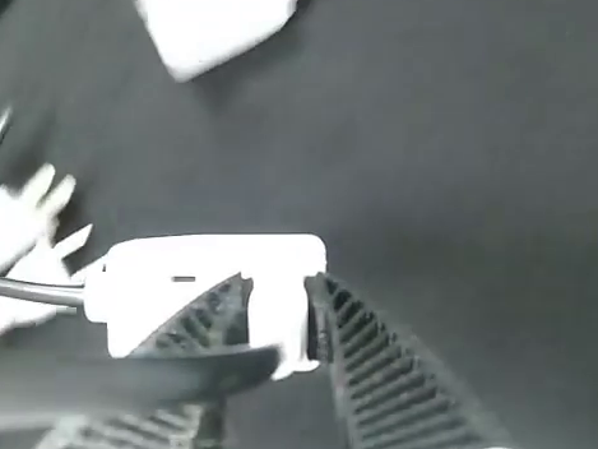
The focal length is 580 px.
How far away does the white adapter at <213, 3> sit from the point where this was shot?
20.4 cm
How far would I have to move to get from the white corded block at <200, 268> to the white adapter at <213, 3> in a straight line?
11.3 cm
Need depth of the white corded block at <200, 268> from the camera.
13.4 cm
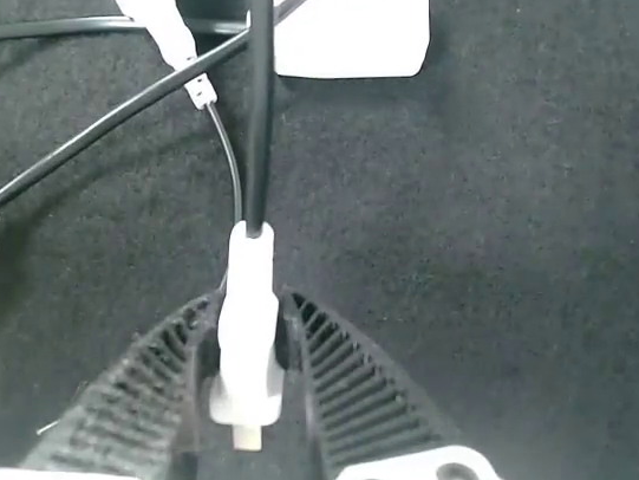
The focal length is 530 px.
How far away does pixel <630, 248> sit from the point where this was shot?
17.1 cm
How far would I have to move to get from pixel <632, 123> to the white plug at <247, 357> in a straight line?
14.1 cm
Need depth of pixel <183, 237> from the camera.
17.0 cm
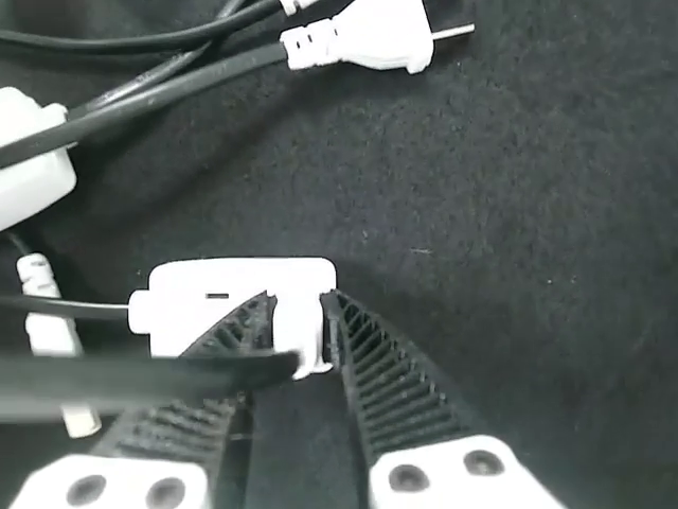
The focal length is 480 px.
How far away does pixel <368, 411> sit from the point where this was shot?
8.9 cm
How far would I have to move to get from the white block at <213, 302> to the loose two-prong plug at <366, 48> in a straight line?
7.6 cm
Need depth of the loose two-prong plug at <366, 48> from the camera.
12.4 cm
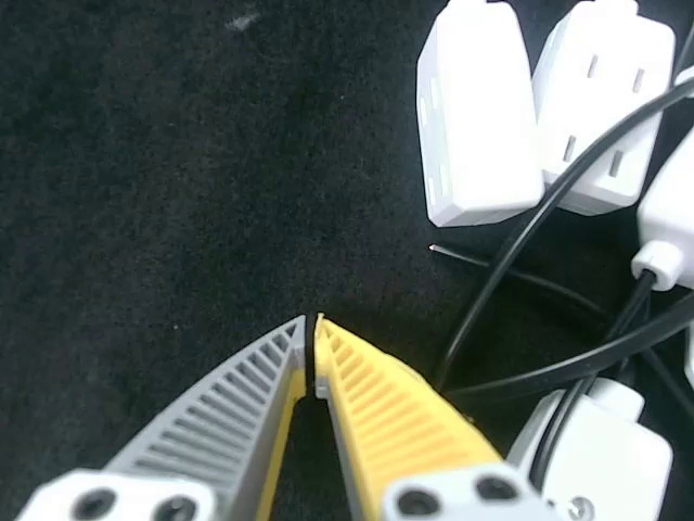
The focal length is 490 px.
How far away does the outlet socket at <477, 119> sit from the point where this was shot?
10.6 cm
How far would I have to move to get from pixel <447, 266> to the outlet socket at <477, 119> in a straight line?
4.0 cm
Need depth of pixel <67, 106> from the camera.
12.7 cm
